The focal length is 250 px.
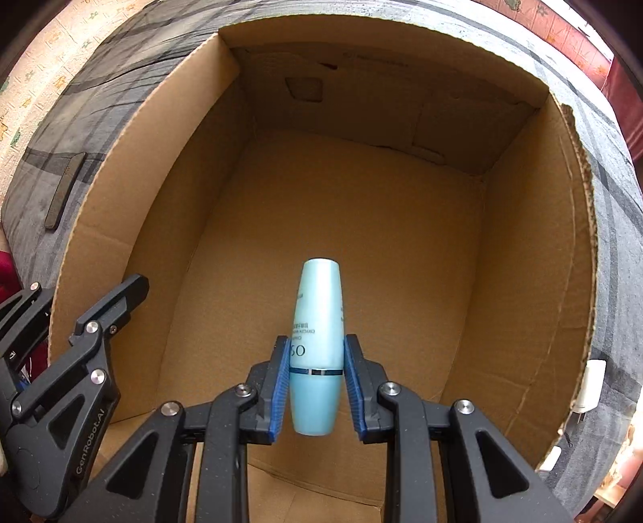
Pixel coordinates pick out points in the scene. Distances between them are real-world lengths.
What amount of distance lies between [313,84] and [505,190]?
6.04 inches

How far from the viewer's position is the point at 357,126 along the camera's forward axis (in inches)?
6.62

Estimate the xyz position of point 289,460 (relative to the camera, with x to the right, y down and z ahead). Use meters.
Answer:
(-0.020, 0.135, 0.149)

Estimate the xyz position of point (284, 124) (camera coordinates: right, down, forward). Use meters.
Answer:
(-0.029, -0.137, 0.187)

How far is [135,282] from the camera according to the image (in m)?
0.113

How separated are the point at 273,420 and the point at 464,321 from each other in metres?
0.145

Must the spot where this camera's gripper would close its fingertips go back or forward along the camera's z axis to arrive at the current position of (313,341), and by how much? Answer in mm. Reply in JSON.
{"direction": "back", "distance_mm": 23}

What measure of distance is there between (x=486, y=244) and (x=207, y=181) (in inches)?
8.32

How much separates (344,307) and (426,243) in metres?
0.075

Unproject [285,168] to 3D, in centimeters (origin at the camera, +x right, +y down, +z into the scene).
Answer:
(-2.6, -9.0, 18.6)

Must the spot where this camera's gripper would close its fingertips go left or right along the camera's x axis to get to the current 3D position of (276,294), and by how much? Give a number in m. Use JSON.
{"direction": "left", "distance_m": 0.029}

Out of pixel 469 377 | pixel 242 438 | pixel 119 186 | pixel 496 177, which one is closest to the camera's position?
pixel 242 438

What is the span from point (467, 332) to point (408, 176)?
0.124 metres

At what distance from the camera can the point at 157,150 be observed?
0.103 m

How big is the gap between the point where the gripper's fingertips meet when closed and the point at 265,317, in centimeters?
5.4

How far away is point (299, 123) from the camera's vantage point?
0.183 m

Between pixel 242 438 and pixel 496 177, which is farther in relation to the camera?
pixel 496 177

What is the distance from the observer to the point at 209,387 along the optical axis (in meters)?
0.164

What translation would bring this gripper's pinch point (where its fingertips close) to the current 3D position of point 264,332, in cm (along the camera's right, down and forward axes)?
(-3.7, 0.0, 3.7)

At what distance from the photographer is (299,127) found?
0.615 ft

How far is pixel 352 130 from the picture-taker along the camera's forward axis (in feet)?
0.568

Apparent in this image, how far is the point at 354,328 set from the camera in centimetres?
16.0

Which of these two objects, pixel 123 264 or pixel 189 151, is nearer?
pixel 123 264

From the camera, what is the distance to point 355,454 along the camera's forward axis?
0.473ft

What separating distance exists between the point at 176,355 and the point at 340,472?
0.157 meters

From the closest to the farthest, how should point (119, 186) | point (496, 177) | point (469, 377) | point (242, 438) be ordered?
point (242, 438), point (119, 186), point (469, 377), point (496, 177)
